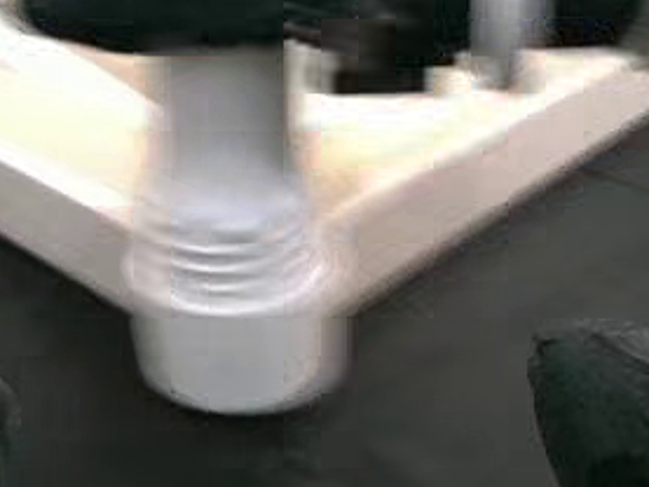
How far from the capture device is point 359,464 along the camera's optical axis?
0.257 metres

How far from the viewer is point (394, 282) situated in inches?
12.84

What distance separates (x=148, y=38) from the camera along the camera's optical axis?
0.643 feet

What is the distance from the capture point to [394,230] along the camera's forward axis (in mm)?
320

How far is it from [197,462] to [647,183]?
23.1cm

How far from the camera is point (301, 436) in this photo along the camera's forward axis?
0.871 feet

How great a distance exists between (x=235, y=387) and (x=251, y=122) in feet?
0.242

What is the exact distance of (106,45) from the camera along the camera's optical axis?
0.701ft

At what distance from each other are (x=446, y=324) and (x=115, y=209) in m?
0.110

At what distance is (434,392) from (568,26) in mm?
118

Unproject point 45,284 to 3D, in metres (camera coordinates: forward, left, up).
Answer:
(0.320, 0.096, -0.014)

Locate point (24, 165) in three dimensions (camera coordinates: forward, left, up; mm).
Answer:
(319, 103, 27)

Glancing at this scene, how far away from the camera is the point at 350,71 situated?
20.9 cm

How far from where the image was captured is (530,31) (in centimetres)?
19.9

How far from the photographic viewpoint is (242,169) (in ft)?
0.785

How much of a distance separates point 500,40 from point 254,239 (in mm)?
83

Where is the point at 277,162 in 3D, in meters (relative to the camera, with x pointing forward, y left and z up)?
(0.243, 0.012, 0.020)

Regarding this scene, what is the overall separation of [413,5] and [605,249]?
0.194 meters
